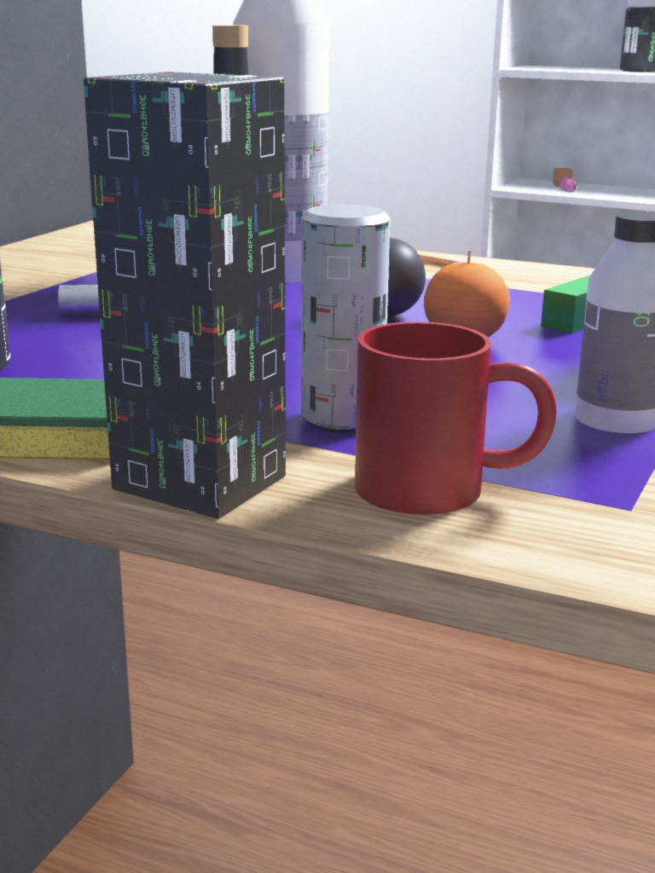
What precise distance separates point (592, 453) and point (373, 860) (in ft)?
3.299

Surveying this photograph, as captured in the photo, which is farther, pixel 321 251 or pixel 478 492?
pixel 321 251

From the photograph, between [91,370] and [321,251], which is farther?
[91,370]

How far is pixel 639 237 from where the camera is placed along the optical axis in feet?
2.125

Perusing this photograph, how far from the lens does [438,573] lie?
1.683ft

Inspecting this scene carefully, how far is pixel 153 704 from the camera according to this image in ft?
5.890

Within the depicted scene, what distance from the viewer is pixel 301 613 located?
206.9 centimetres

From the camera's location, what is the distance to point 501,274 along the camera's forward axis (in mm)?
1082

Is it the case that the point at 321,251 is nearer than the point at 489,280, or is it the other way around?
the point at 321,251

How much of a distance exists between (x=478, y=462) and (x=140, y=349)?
0.187 meters

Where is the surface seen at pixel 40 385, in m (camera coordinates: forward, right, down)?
(0.672, -0.178, -0.032)

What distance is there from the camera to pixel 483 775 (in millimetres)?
1639

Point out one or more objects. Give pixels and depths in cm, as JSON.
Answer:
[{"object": "can", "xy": [339, 305], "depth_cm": 64.1}, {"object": "mug", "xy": [433, 416], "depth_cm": 54.8}]

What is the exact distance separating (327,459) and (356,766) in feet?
3.715

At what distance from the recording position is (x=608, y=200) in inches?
84.61

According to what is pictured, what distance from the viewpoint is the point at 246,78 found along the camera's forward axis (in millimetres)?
523

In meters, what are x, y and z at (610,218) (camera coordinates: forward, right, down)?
(2.345, 0.613, -0.473)

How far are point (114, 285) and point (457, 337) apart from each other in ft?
0.612
